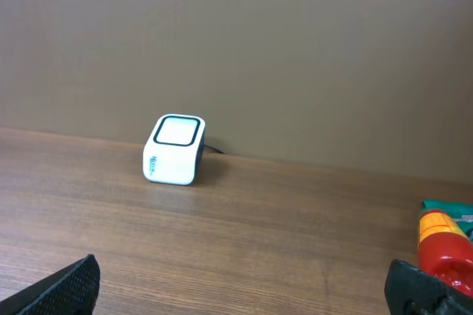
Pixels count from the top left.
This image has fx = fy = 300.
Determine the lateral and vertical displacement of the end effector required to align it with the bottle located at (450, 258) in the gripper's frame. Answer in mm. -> right: 218 mm and down: 148 mm
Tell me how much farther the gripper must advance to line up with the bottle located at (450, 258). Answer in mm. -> roughly 172 mm
